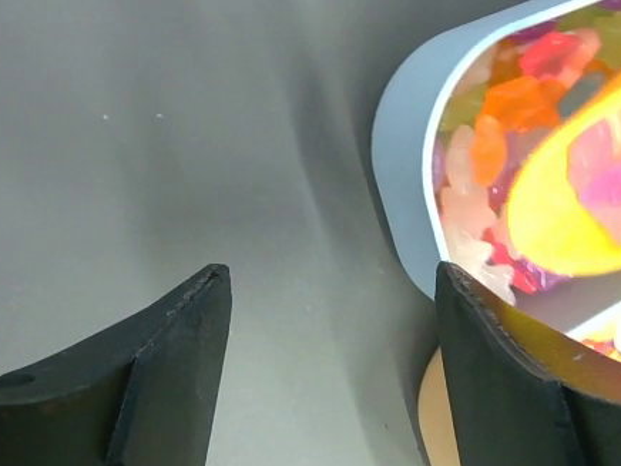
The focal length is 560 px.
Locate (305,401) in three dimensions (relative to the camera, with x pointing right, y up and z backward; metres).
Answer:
(-0.002, -0.060, -0.201)

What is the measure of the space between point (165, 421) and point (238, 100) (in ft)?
0.322

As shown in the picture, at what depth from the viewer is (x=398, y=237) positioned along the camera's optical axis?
17.9 centimetres

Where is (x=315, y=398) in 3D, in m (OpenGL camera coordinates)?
(0.002, -0.059, -0.202)

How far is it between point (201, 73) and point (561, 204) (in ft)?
0.406

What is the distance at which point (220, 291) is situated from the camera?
13.8 centimetres

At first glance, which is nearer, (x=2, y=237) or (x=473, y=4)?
(x=2, y=237)

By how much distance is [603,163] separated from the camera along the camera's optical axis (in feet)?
0.609

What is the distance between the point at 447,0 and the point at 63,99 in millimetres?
122

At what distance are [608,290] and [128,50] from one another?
0.561 feet

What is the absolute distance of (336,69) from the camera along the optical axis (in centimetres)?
17.2

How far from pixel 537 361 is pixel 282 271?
110 millimetres

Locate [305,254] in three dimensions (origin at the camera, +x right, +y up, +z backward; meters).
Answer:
(-0.002, -0.007, -0.185)

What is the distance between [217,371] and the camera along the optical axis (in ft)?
0.446

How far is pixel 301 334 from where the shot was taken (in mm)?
193

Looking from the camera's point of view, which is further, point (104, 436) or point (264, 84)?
point (264, 84)

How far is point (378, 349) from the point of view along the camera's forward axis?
8.09 inches

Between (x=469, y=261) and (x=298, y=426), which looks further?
(x=298, y=426)

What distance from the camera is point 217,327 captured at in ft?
0.443

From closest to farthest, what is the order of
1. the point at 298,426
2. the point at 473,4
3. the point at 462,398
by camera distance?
1. the point at 462,398
2. the point at 473,4
3. the point at 298,426

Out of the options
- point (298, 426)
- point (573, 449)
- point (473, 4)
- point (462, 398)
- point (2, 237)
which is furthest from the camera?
point (298, 426)

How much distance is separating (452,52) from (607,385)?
10.1 cm

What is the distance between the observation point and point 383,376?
0.210 meters
